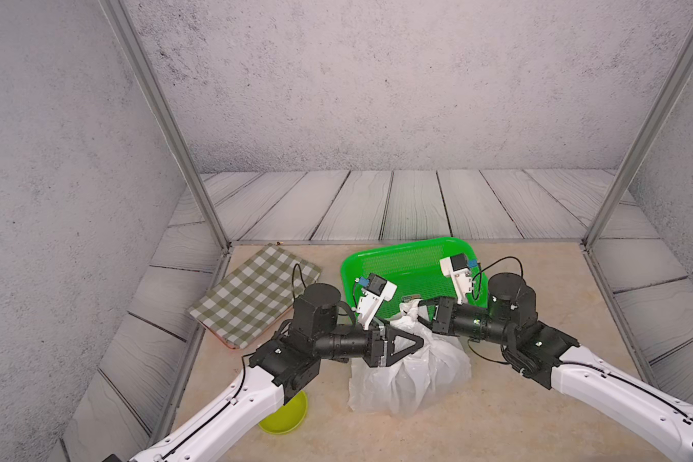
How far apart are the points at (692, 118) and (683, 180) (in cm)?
13.4
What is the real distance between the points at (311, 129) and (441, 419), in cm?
77.7
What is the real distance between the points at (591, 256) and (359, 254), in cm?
76.6
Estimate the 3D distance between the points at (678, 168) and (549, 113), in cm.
31.8
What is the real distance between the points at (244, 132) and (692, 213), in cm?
107.6
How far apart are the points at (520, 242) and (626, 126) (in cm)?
42.1
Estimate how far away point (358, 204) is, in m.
1.167
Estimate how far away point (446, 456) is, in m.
0.826
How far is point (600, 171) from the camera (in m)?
1.081
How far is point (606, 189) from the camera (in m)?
1.124
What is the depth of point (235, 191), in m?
1.131
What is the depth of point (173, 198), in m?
1.005
